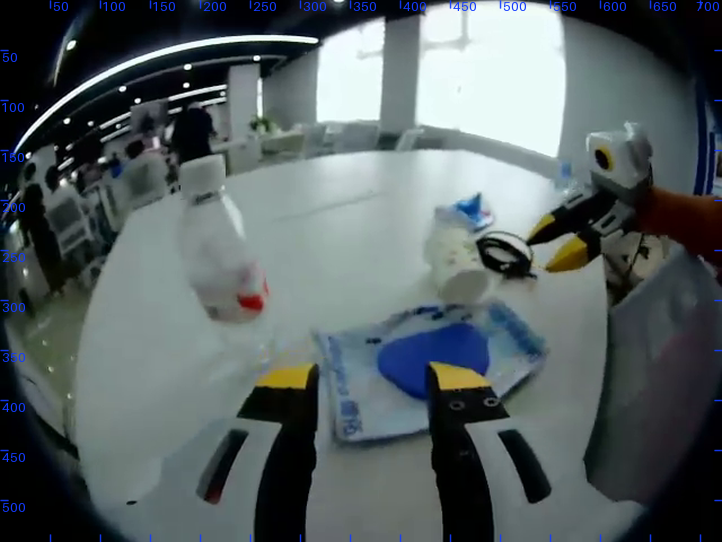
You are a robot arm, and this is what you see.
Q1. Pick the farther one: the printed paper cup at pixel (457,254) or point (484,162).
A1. Point (484,162).

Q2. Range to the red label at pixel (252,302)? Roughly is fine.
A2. 15 centimetres.

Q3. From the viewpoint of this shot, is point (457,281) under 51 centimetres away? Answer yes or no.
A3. Yes.

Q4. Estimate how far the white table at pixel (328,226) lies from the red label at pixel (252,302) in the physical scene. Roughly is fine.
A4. 29 centimetres.

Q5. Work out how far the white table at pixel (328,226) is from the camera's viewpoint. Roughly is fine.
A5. 42 centimetres.

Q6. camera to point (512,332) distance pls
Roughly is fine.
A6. 21 centimetres.

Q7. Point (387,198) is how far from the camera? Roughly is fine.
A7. 57 centimetres.

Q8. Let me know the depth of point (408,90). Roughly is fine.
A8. 242 centimetres.

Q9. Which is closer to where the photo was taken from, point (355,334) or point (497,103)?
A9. Point (355,334).

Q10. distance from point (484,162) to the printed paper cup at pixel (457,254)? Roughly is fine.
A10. 143 centimetres.

